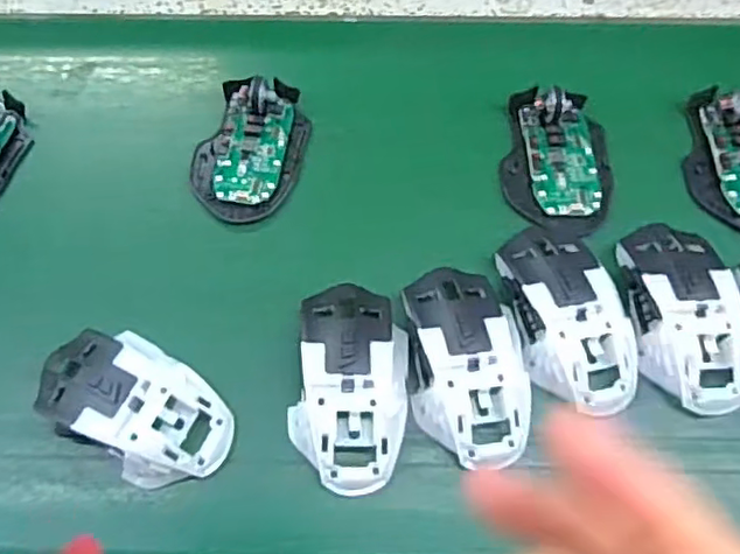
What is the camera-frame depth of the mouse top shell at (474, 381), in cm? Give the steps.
Edges: (457, 269), (472, 470)
Physical span across the view ≈ 11.8 cm
Span in the image = √((472 − 457)² + (470 − 269)²) = 202 px
Focal length ≈ 680 px
Depth = focal length × physical span / span in the image = 680 × 11.8 / 202 = 39.7 cm
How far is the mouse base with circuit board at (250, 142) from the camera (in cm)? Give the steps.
Edges: (282, 82), (221, 222)
Physical span across the view ≈ 10.9 cm
Span in the image = √((282 − 221)² + (222 − 82)²) = 153 px
Depth = focal length × physical span / span in the image = 680 × 10.9 / 153 = 48.4 cm
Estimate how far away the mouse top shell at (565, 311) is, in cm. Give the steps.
Edges: (538, 228), (597, 416)
Physical span across the view ≈ 11.9 cm
Span in the image = √((597 − 538)² + (416 − 228)²) = 197 px
Depth = focal length × physical span / span in the image = 680 × 11.9 / 197 = 41.1 cm
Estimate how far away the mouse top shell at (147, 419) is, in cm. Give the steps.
Edges: (53, 351), (220, 468)
Physical span across the view ≈ 11.6 cm
Span in the image = √((220 − 53)² + (468 − 351)²) = 204 px
Depth = focal length × physical span / span in the image = 680 × 11.6 / 204 = 38.7 cm
